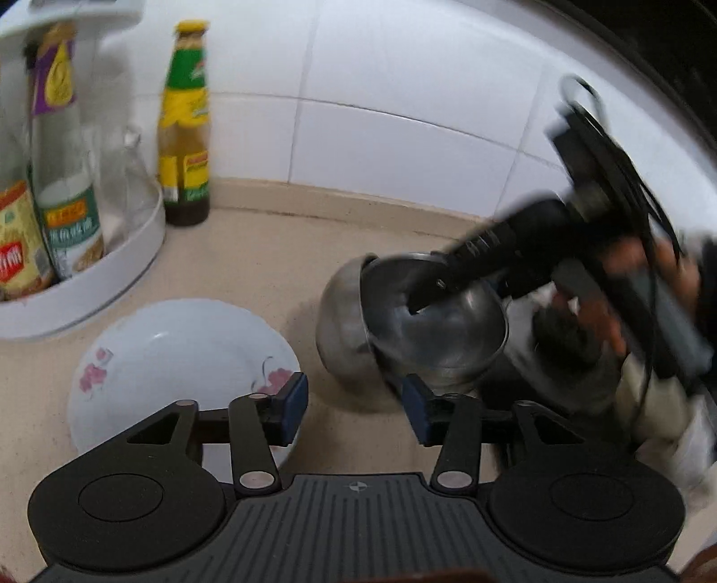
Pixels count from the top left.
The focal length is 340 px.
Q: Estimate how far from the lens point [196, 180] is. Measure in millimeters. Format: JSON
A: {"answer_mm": 354}
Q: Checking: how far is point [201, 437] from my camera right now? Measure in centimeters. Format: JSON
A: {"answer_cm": 8}
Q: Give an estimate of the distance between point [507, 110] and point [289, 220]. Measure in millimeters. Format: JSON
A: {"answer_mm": 356}
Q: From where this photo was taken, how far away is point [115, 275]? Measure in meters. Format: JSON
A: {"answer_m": 0.24}
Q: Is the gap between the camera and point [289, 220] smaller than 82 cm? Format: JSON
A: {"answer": true}
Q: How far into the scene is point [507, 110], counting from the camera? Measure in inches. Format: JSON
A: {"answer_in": 15}
